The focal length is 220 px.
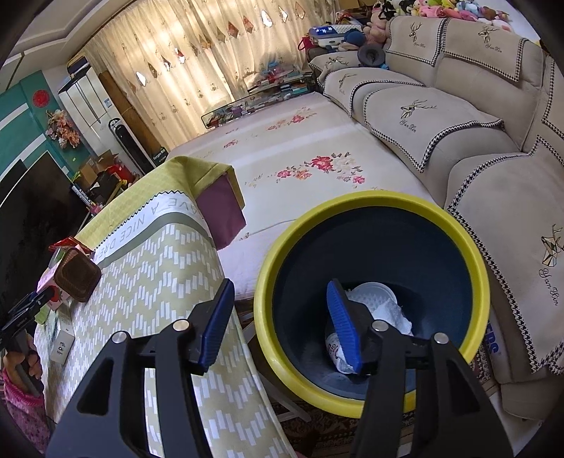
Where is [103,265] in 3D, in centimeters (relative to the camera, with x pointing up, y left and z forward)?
(-5.6, 28.4, 25.9)

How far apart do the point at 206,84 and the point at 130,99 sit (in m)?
1.04

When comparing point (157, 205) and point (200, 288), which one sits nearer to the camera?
point (200, 288)

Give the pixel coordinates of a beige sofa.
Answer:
[494,197]

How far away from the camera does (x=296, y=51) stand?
1917 mm

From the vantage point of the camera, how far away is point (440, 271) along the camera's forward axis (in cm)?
20.8

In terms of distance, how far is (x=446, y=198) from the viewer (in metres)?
0.62

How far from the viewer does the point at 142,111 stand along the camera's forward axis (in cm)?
206.1

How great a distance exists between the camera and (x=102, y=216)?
1.112 feet

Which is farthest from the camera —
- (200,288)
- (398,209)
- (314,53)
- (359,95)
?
(314,53)

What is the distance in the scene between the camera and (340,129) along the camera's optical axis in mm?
1292

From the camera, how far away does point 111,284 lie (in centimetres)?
22.5

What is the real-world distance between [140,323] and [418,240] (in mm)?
331

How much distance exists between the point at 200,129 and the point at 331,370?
2.90 m

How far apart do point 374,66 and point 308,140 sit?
3.280 ft

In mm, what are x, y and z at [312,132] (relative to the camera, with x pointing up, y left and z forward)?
(674, -225, 1367)

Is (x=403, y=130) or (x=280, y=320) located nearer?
(x=280, y=320)

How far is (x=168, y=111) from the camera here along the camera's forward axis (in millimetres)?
2184
